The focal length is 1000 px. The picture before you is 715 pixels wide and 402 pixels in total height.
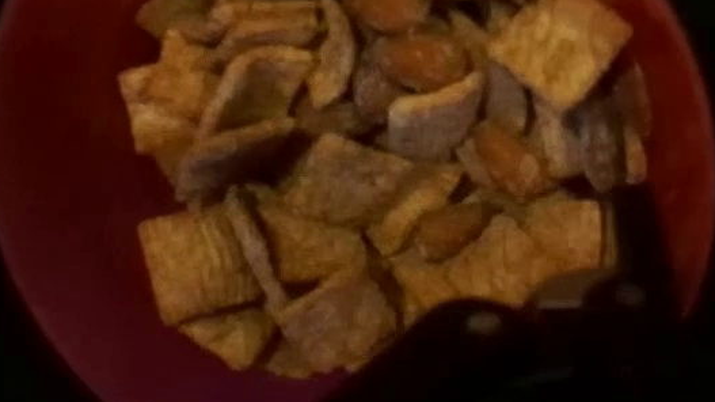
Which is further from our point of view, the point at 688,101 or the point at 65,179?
the point at 65,179

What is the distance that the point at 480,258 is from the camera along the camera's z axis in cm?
20.1

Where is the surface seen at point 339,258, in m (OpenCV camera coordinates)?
(-0.003, 0.011, 0.202)

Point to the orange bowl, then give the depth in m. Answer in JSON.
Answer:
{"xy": [65, 143], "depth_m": 0.194}

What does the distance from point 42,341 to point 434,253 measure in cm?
10.1

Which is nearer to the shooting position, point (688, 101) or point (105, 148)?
point (688, 101)

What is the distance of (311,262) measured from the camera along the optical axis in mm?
203

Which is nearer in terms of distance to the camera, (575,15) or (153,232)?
(575,15)

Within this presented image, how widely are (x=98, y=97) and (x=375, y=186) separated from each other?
53mm

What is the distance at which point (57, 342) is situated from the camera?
18.9 cm

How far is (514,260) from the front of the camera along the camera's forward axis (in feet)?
0.644

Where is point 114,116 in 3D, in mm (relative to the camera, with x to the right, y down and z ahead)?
(-45, -16, 201)

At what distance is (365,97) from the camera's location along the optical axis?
0.189 meters

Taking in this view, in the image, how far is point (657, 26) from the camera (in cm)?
15.8

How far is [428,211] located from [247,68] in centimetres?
4.5

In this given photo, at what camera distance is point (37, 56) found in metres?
0.184

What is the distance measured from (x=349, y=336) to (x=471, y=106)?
52 millimetres

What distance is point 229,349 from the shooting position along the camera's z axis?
0.204 meters
